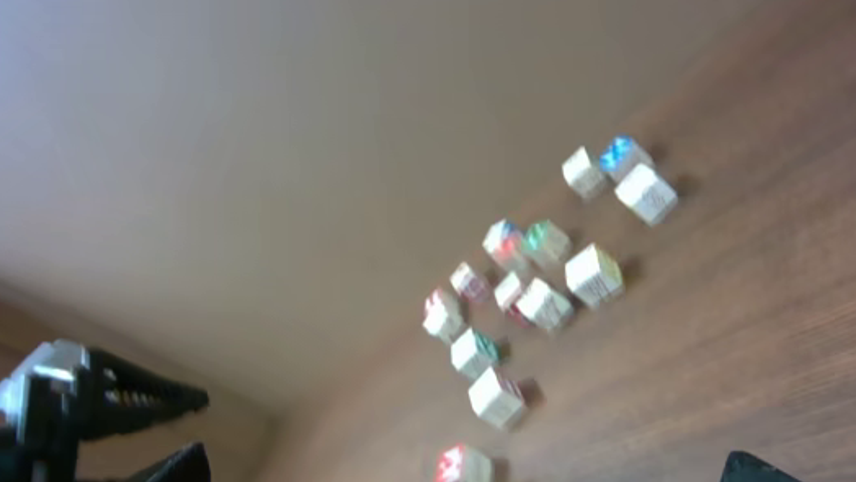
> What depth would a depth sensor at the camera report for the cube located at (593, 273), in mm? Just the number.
392
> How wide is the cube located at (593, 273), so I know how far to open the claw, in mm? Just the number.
39
